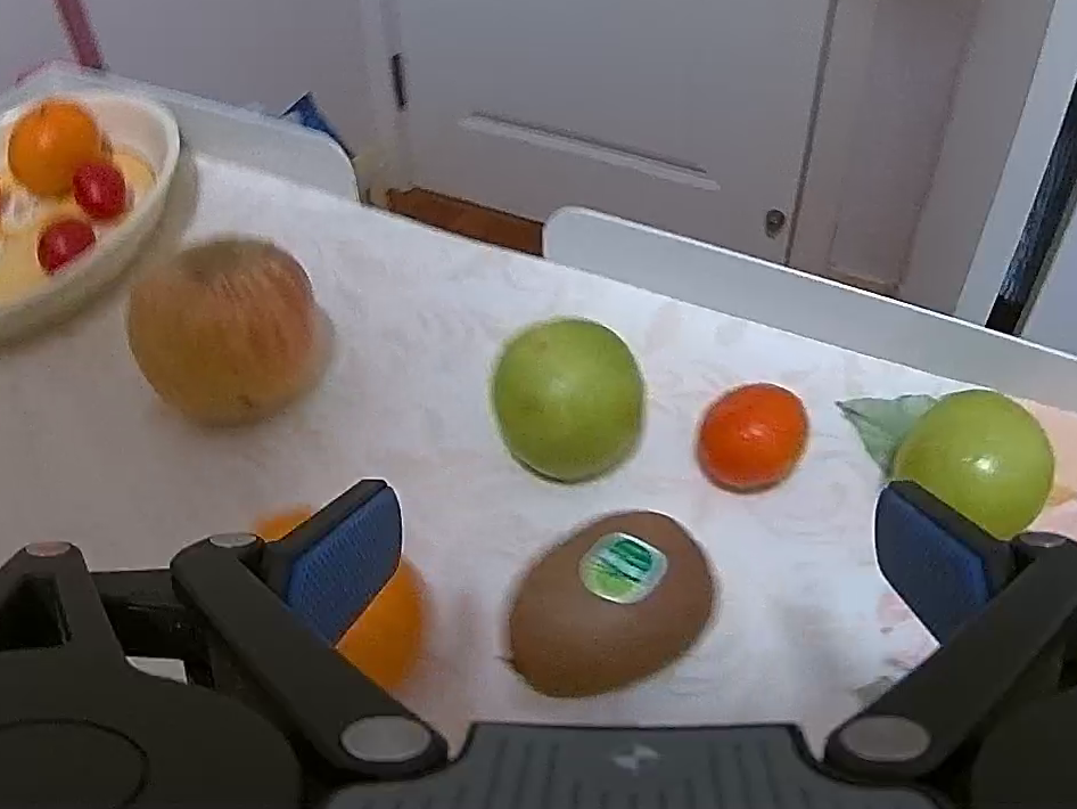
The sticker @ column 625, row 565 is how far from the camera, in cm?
It's about 23 cm away.

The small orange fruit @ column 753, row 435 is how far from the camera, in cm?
It's about 28 cm away.

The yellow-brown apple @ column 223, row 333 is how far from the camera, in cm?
It's about 27 cm away.

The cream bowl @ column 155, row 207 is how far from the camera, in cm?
It's about 36 cm away.

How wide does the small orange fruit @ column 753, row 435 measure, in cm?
Around 4 cm, I'd say.

